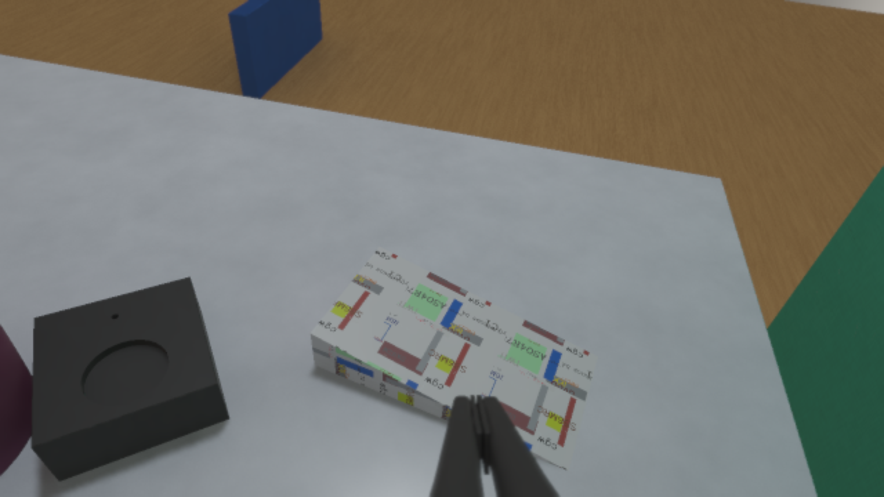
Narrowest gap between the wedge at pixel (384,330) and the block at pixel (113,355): 53 mm
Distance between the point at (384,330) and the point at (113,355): 146 mm
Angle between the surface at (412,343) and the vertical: 79°
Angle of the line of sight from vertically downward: 49°
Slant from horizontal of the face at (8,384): 88°
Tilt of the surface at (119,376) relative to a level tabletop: 0°
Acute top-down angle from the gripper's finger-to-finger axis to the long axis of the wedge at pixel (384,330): 23°
